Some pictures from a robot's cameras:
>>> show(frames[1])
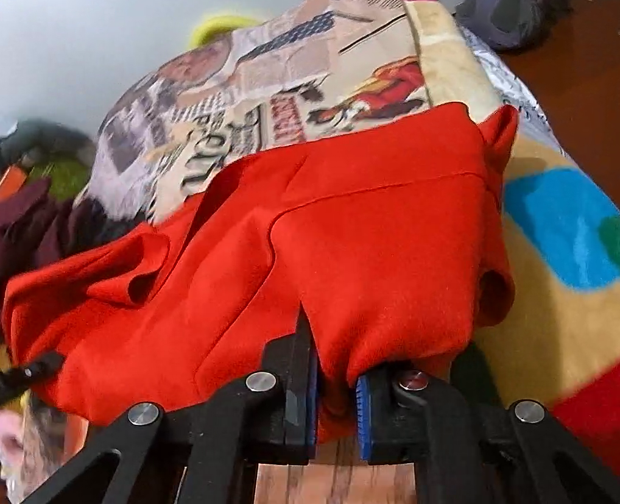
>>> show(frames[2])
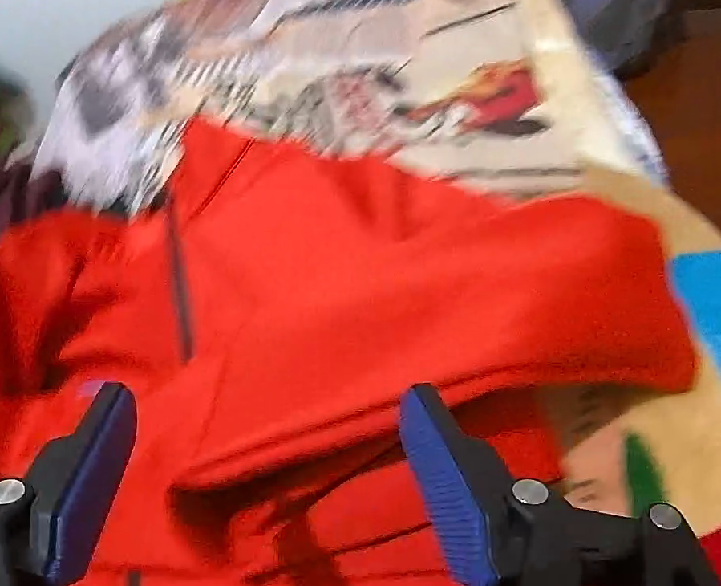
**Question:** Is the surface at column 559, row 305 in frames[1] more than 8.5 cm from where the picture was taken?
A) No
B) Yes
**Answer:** B

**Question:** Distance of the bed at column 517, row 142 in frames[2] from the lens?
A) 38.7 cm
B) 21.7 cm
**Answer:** A

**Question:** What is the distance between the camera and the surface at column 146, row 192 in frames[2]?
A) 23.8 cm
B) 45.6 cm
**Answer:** B

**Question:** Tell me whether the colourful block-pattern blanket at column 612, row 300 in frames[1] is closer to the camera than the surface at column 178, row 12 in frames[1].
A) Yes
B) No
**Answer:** A

